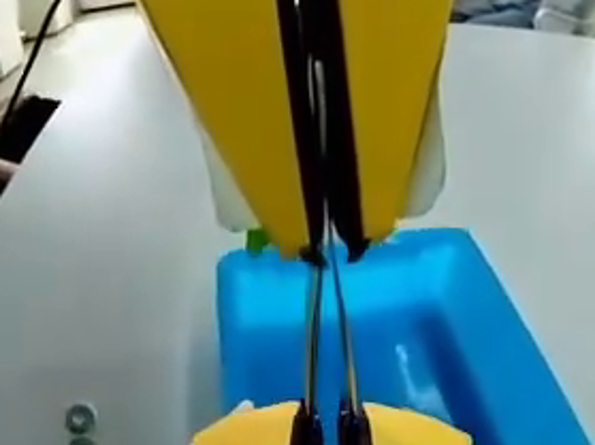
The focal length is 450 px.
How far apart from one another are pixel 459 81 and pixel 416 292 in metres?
0.364

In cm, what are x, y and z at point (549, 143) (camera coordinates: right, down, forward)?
(24.2, -7.5, 38.2)

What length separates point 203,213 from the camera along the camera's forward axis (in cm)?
30.8

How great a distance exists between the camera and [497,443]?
0.546 ft

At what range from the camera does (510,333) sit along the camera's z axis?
168 mm

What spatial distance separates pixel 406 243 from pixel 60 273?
8.39 inches

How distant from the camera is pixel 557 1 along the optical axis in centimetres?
160.8

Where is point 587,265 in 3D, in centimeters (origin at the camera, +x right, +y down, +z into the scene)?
(19.4, 3.1, 25.7)

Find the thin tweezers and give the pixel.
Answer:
[329, 333]

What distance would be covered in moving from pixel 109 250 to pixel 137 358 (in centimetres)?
9.1

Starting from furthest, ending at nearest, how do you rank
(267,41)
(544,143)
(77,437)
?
(544,143)
(77,437)
(267,41)

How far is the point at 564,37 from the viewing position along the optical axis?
726mm

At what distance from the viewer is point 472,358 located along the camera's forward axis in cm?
19.6

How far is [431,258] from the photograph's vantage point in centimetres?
21.4

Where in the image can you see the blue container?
[502, 365]

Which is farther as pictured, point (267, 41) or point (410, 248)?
point (410, 248)

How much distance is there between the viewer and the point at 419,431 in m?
0.088

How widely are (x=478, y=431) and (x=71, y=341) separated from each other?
0.212 metres

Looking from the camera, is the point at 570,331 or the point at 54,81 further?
the point at 54,81
